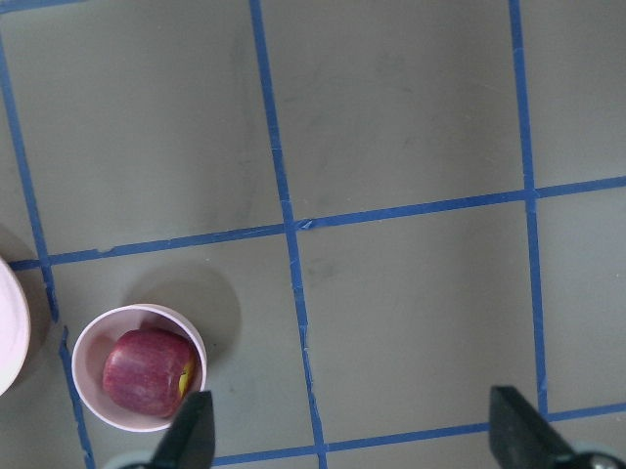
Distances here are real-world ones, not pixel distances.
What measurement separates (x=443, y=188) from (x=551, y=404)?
257mm

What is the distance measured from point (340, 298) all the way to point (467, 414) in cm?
18.4

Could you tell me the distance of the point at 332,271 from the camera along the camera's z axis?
1.474 feet

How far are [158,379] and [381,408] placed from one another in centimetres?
22.7

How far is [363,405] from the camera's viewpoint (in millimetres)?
471

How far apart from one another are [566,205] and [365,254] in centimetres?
20.2

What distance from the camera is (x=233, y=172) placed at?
43.4 centimetres

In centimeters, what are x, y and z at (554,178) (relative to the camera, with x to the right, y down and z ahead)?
(23.2, -5.6, 43.8)

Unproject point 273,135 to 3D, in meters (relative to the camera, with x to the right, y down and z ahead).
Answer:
(-0.039, -0.095, 0.429)

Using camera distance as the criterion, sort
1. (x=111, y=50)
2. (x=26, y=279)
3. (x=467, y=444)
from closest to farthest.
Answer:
(x=111, y=50) → (x=26, y=279) → (x=467, y=444)

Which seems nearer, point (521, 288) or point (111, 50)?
point (111, 50)

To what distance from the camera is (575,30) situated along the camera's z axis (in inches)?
16.46

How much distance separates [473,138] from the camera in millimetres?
432

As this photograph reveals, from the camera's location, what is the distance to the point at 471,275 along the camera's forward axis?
0.451 meters

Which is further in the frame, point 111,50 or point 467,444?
point 467,444

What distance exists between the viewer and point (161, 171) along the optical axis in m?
0.433

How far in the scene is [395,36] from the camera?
417 mm

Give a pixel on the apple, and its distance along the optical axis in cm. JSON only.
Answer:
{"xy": [145, 370], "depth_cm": 38.8}
